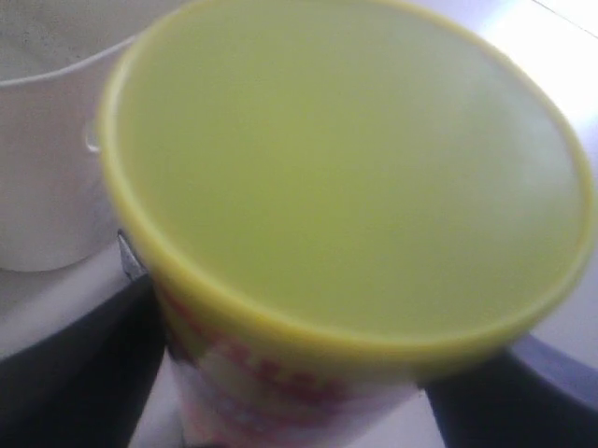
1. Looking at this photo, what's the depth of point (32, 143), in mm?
About 167 mm from the camera.
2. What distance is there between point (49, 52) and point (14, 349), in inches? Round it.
Somewhere around 9 in.
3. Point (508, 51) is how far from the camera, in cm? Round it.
It's about 52 cm away.
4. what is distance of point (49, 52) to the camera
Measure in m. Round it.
Somewhere near 0.35 m.
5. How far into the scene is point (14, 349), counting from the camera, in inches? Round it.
It's about 9 in away.
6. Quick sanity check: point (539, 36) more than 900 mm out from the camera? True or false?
False
